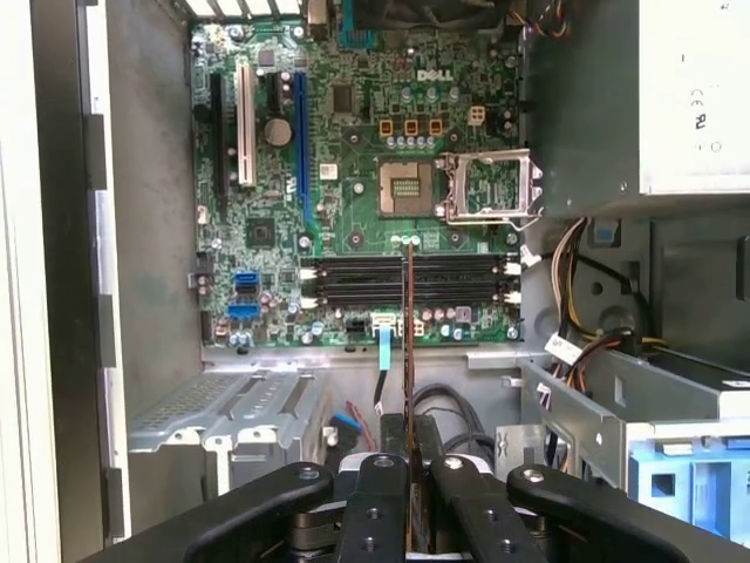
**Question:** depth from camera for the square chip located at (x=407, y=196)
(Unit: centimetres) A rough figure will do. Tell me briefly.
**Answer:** The camera is separated from the square chip located at (x=407, y=196) by 35 centimetres.

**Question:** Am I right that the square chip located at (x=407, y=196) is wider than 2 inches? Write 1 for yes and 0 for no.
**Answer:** 0

